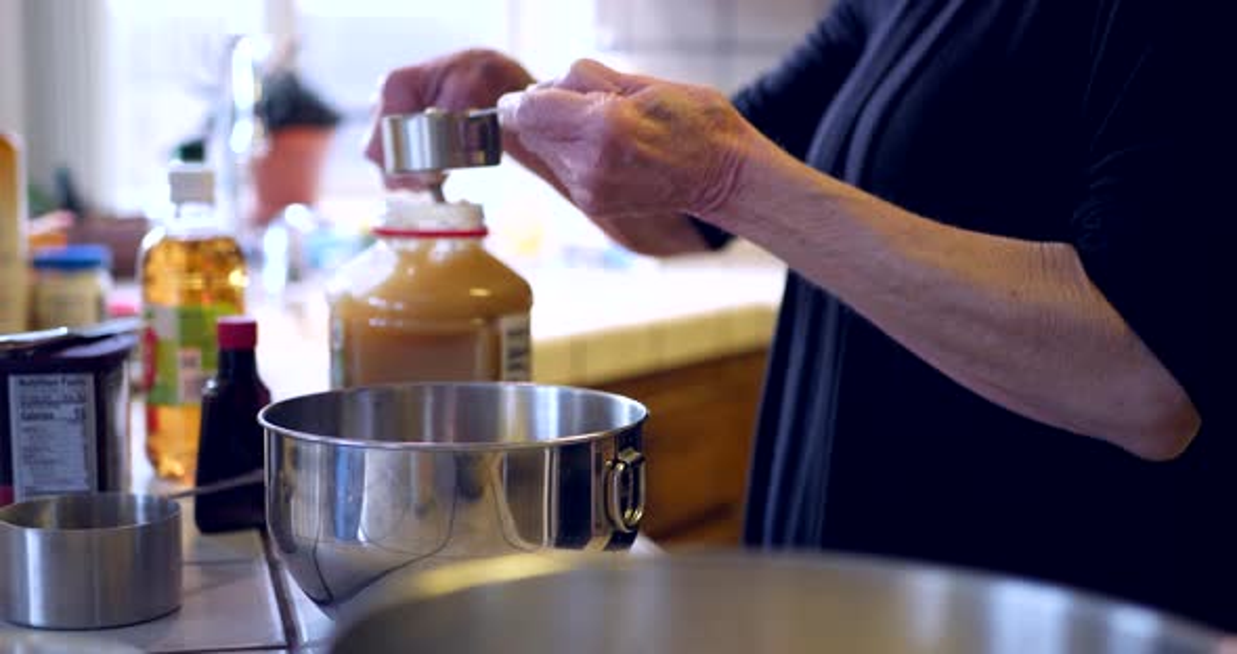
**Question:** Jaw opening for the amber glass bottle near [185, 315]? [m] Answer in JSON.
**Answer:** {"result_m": 0.06}

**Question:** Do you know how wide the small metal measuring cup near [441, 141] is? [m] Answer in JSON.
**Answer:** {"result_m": 0.07}

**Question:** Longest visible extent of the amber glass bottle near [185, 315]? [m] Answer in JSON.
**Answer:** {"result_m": 0.20}

